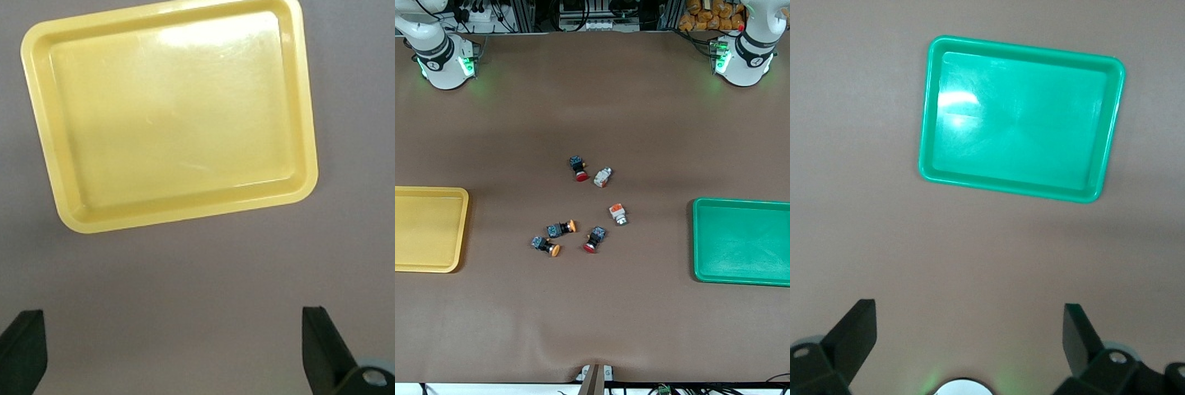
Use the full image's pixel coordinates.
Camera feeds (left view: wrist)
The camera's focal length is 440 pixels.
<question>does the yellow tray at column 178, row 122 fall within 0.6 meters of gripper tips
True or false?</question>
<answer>True.</answer>
